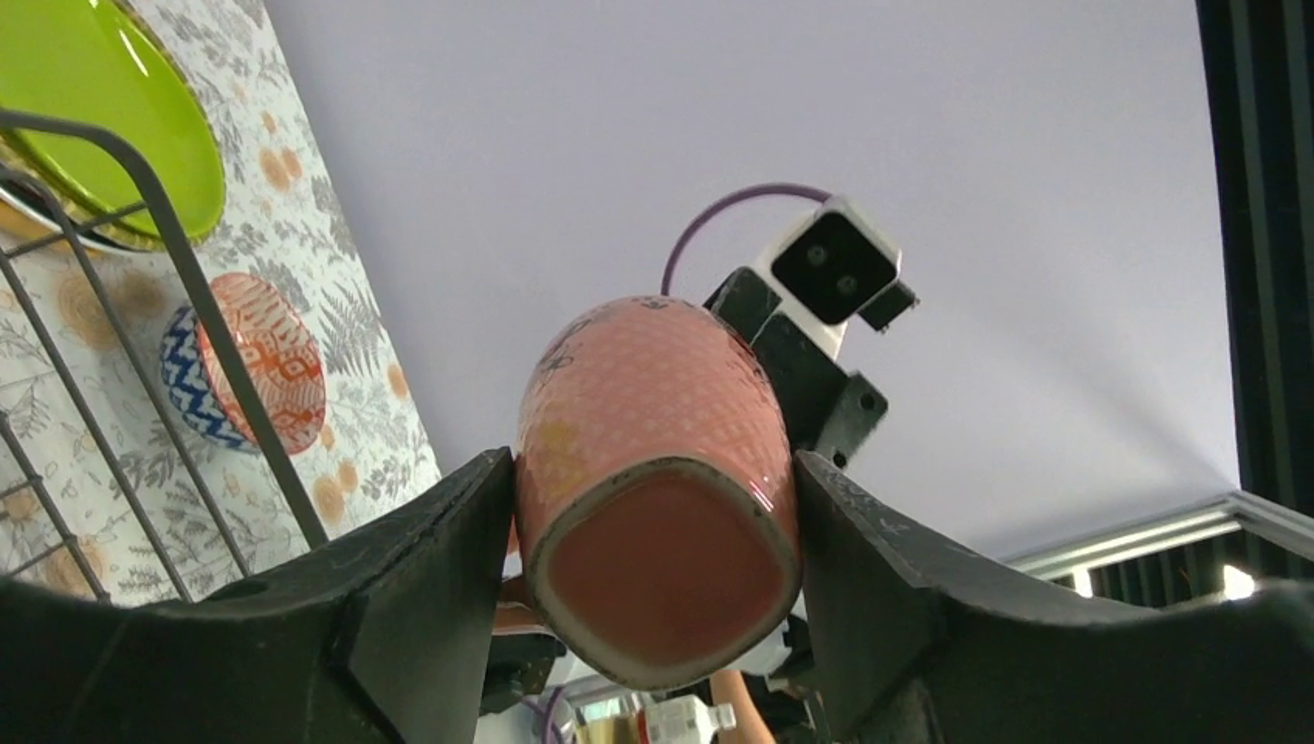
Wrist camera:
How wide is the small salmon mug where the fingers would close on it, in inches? 2.1 inches
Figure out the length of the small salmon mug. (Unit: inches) 3.3 inches
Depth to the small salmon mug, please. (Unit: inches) 4.3 inches
